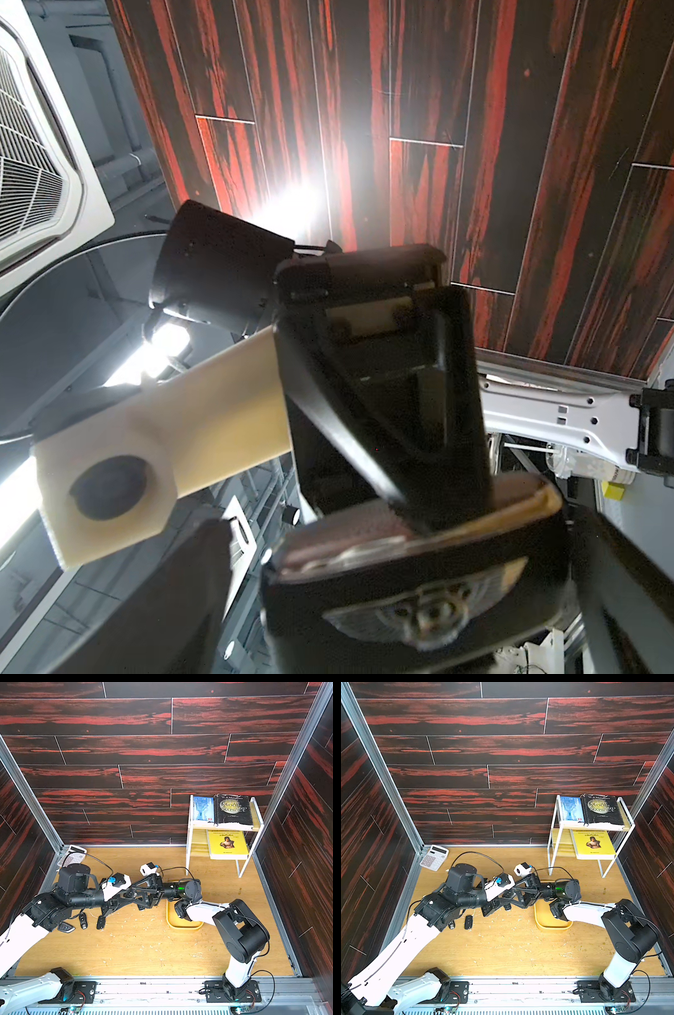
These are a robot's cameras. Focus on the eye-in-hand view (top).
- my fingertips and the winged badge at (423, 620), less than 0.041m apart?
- yes
